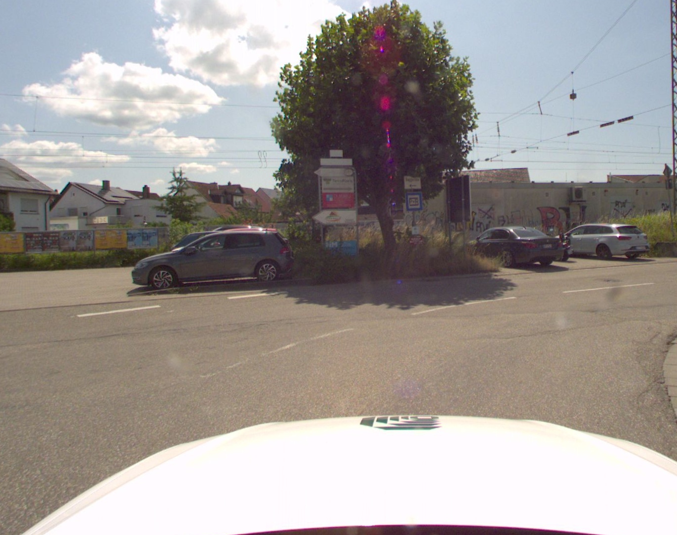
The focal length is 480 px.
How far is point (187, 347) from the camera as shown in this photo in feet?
22.7

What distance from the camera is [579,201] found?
2381 centimetres

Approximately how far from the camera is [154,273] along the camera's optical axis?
13.0m

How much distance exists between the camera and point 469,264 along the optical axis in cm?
1499

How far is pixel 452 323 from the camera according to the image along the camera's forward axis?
771 centimetres

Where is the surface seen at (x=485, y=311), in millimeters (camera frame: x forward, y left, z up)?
(8733, -2754, -809)

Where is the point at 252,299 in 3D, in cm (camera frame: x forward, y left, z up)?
(1120, 187, -70)

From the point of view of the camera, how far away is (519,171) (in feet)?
208

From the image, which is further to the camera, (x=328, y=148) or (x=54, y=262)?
(x=54, y=262)

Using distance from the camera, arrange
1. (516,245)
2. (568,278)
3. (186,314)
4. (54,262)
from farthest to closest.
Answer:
1. (54,262)
2. (516,245)
3. (568,278)
4. (186,314)

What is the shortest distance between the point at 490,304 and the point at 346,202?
6851mm

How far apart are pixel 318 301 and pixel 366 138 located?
22.7 feet

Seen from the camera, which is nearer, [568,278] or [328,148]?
[568,278]

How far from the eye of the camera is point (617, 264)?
15.7 meters

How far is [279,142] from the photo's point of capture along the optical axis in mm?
15813

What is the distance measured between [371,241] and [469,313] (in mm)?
8578

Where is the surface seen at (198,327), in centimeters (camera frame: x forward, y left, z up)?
(846, 228, -97)

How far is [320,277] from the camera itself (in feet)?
44.1

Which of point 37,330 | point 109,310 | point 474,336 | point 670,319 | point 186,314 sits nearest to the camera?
point 474,336

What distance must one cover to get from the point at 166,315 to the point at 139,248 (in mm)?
13986

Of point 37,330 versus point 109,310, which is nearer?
point 37,330

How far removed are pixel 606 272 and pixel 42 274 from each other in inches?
779

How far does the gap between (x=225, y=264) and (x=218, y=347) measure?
21.5 ft
